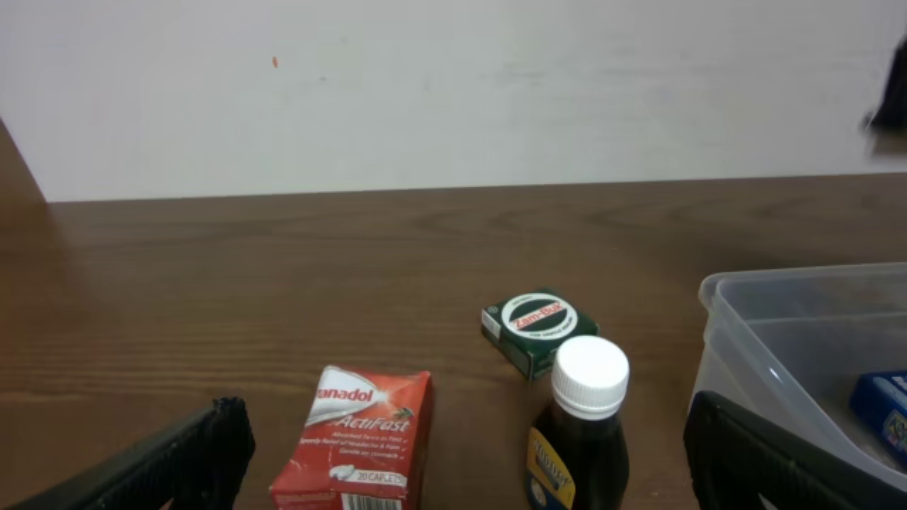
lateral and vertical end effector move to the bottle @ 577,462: Right by 5.3 cm / down by 9.5 cm
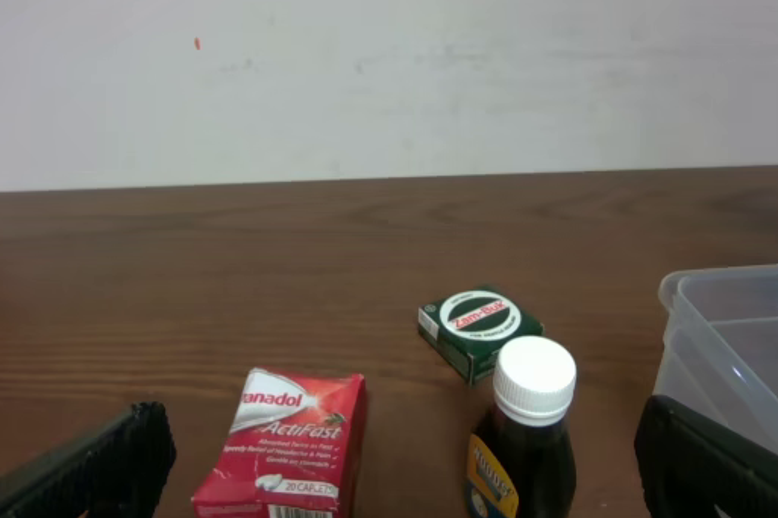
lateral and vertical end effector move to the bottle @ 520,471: Right by 5.3 cm / down by 9.5 cm
